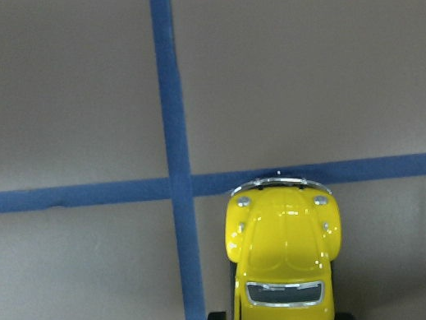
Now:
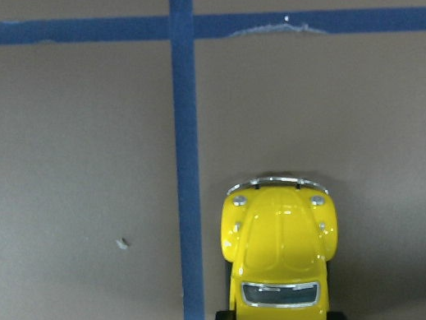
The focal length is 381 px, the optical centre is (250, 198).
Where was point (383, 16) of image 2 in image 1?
[369, 162]
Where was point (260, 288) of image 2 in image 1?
moved
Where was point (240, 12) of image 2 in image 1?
[234, 167]
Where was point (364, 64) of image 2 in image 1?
[354, 206]
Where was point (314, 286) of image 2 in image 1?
moved
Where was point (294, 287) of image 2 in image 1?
moved
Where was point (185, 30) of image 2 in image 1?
[184, 186]
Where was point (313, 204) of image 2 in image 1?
moved
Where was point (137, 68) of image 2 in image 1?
[142, 223]
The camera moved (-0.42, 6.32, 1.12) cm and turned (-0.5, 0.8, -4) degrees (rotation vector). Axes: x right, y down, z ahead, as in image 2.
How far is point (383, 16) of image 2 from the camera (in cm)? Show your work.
Same point in image 1: (369, 162)
Lens distortion: small
Without the rotation = (369, 162) rotated by (0.5, -0.8, 4) degrees = (366, 167)
Parallax in y = 167 - 16 = 151 px
Pixels from centre = 167 - 198 = -31 px
Depth = (focal length * move down - pixels from centre * move ahead) / parallax = (381 * 6.32 - (-31) * 1.12) / 151 = (2407.92 - (-34.72)) / 151 = 2442.64 / 151 = 16.2 cm
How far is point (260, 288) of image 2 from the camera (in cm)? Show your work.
Same point in image 1: it moved, so can't triangulate
Estimated depth ~ 14.3 cm
